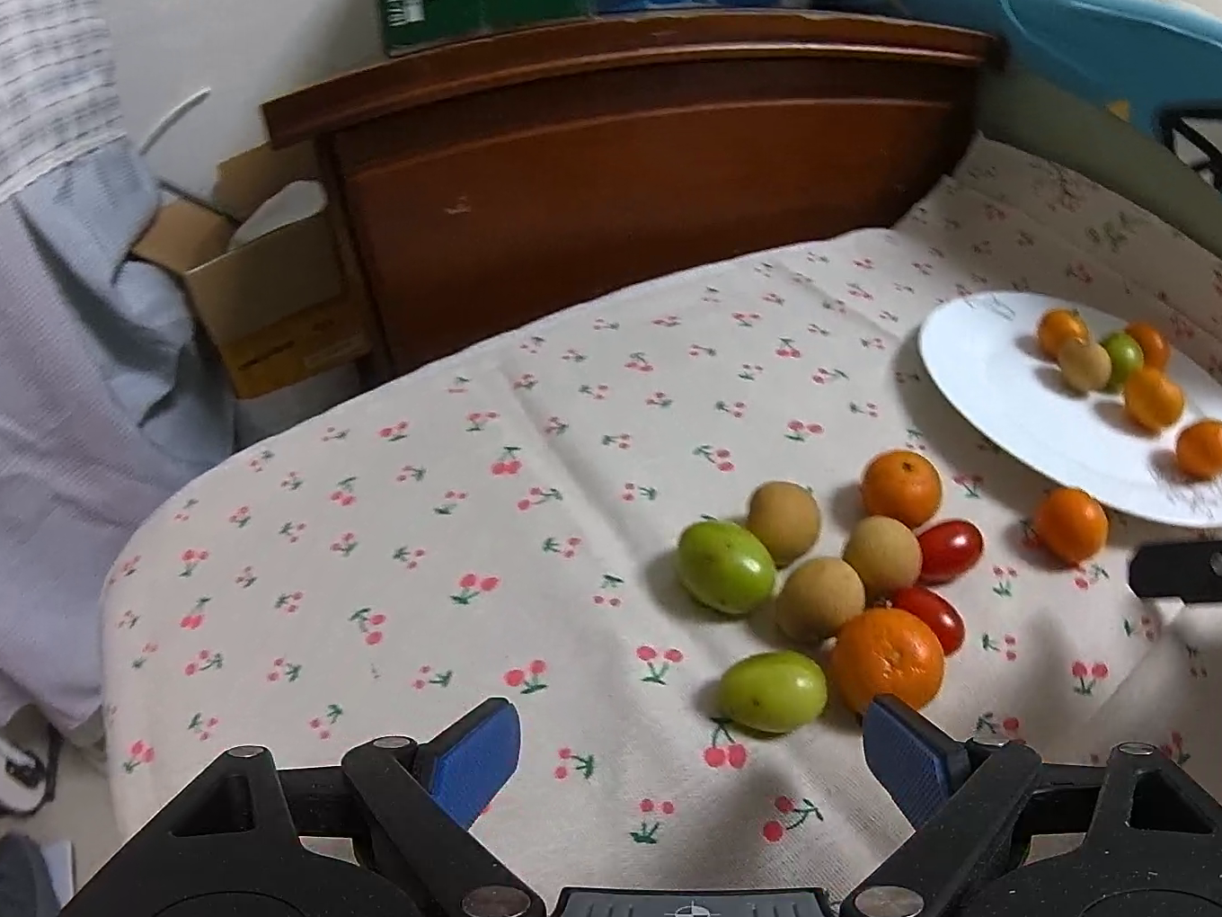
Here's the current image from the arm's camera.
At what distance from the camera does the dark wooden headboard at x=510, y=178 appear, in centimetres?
It's roughly 33.8 centimetres from the lens.
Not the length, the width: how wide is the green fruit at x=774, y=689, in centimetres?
Probably around 3.1 centimetres.
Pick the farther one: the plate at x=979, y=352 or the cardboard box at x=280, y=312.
The more distant is the cardboard box.
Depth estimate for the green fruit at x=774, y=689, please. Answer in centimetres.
Depth: 18.6 centimetres.
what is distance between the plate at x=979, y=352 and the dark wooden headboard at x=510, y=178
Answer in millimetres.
~282 millimetres
